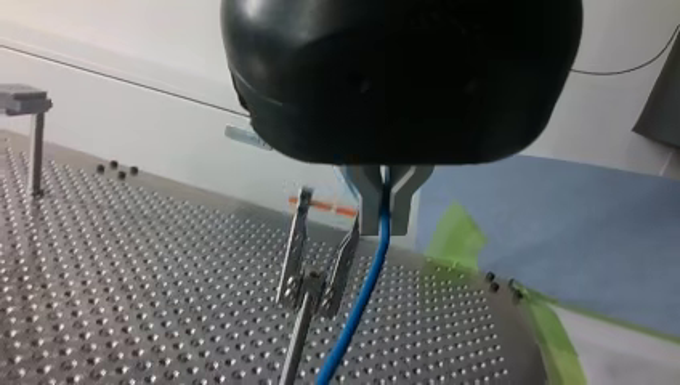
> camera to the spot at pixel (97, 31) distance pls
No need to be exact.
Approximately 133cm
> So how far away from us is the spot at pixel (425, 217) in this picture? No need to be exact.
Approximately 86cm
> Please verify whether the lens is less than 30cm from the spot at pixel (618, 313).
No
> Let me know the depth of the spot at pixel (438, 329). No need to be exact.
Approximately 48cm
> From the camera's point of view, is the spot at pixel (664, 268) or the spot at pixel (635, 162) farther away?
The spot at pixel (635, 162)
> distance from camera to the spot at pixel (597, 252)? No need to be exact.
Approximately 82cm
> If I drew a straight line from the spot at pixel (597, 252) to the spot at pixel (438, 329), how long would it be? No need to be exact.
Approximately 47cm
